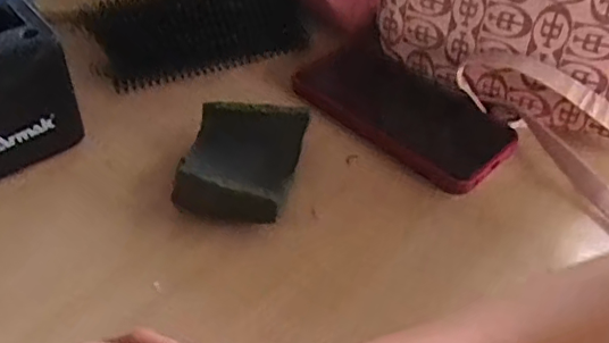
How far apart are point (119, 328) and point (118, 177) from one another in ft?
0.395

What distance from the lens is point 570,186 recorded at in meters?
0.436

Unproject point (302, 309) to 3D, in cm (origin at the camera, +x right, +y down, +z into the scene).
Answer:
(-0.1, 8.1, 37.5)

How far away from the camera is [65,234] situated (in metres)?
0.392

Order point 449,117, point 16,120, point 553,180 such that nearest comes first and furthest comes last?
point 16,120
point 553,180
point 449,117

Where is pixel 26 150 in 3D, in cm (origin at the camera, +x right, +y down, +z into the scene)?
(-18.3, -1.4, 41.9)

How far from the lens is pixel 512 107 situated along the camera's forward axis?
477 mm

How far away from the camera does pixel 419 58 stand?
50.2 centimetres

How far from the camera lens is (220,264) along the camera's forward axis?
0.389 metres

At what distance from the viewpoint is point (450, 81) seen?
0.498 meters

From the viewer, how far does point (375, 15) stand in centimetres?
52.5

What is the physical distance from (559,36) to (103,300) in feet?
1.120

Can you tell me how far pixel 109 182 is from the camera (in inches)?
16.97

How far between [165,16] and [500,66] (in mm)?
302

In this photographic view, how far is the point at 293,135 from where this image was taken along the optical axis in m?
0.431

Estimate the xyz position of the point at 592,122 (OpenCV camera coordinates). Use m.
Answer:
(0.203, -0.035, 0.449)

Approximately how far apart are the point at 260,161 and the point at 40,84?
146mm

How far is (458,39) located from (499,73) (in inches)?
1.55

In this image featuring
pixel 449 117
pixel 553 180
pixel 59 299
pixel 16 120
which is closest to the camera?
pixel 59 299

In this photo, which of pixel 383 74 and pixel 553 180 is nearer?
pixel 553 180

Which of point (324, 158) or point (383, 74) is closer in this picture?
point (324, 158)

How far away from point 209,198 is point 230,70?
164 millimetres
